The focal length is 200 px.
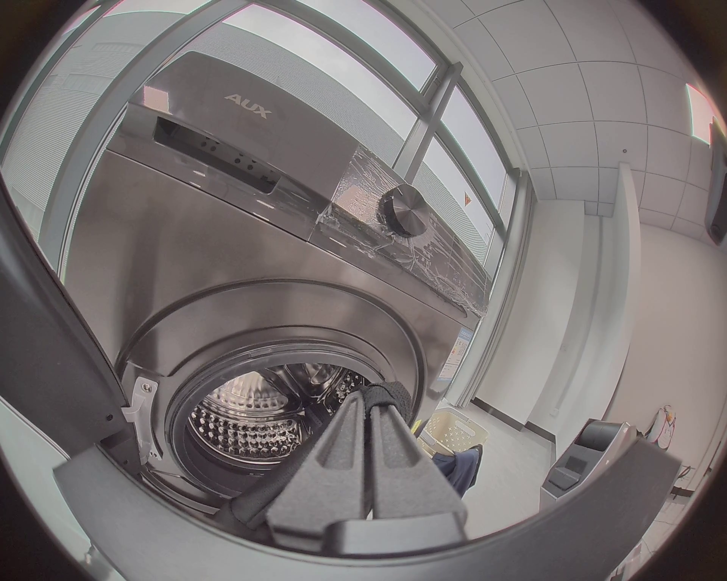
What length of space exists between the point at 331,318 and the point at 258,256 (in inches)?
3.81

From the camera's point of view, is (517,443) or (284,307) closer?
(284,307)

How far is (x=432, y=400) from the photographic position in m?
0.353

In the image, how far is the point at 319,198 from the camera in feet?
0.512

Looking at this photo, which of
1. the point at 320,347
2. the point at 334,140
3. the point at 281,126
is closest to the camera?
the point at 281,126

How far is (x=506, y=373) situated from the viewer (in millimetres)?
1771

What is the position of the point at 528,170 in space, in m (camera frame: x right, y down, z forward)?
(1.951, -1.422, 1.658)

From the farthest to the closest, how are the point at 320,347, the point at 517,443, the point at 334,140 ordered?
the point at 517,443 > the point at 320,347 > the point at 334,140

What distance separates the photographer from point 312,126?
14.2cm

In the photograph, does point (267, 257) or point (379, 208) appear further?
point (379, 208)

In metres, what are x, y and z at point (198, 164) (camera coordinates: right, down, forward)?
(-0.126, -0.096, 0.106)

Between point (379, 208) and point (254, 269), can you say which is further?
point (379, 208)

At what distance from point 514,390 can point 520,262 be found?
1.401 meters

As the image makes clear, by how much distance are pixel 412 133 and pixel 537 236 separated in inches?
80.84

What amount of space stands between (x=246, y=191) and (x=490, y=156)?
2.353 metres

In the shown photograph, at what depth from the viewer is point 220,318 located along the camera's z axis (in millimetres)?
149

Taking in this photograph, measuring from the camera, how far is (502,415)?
164.4 centimetres

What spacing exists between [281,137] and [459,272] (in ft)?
0.936

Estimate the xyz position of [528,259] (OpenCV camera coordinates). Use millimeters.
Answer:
(1991, -373, 1934)

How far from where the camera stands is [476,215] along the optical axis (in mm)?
1633

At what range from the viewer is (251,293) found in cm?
15.8

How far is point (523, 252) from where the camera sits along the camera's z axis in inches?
73.12

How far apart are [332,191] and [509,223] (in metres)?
2.430
